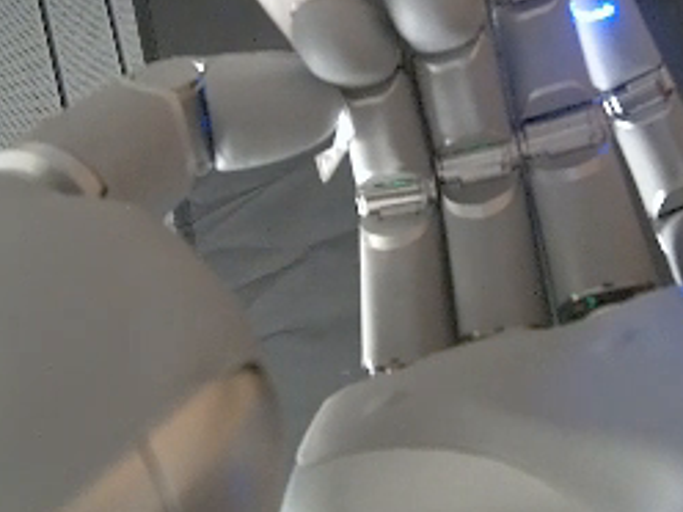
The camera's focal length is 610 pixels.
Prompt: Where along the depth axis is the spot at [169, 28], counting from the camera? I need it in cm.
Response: 79.3

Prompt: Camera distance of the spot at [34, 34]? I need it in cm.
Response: 133.7

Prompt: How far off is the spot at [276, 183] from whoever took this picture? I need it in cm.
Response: 66.6

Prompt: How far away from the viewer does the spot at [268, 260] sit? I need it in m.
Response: 0.675

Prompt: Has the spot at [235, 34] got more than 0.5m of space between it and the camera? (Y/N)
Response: Y

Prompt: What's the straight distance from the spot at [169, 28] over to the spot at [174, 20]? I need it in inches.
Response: 0.5

